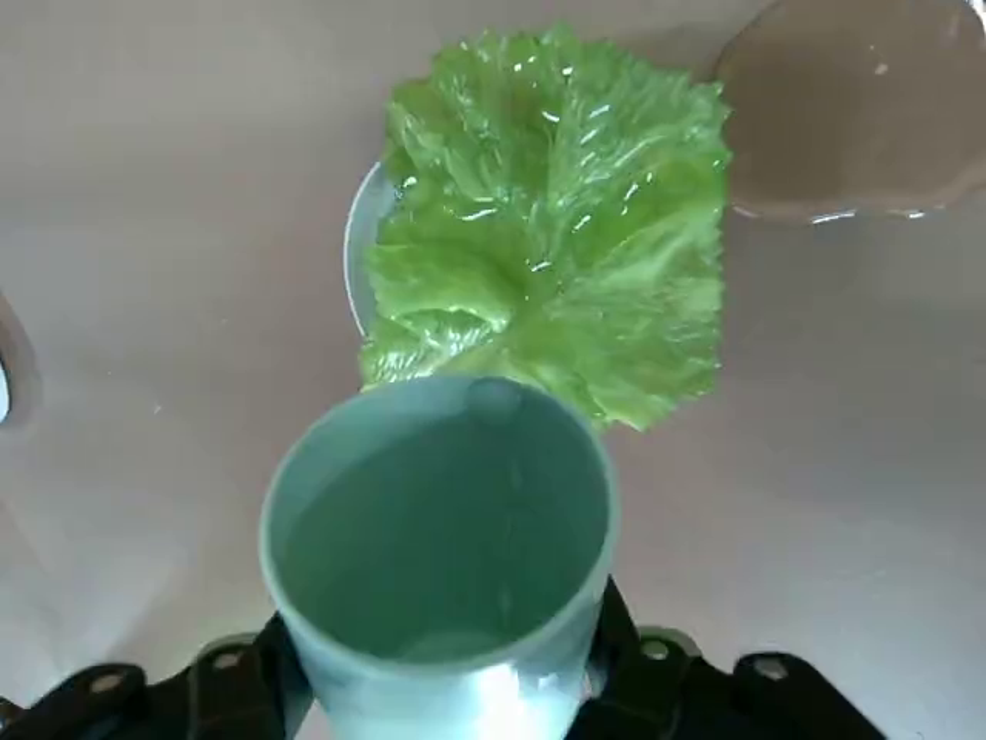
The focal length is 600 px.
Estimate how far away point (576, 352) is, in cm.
19.3
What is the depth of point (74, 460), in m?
0.504
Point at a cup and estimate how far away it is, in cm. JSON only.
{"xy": [439, 520], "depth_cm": 15.9}
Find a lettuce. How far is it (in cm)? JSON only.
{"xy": [546, 253], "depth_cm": 18.7}
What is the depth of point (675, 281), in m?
0.167
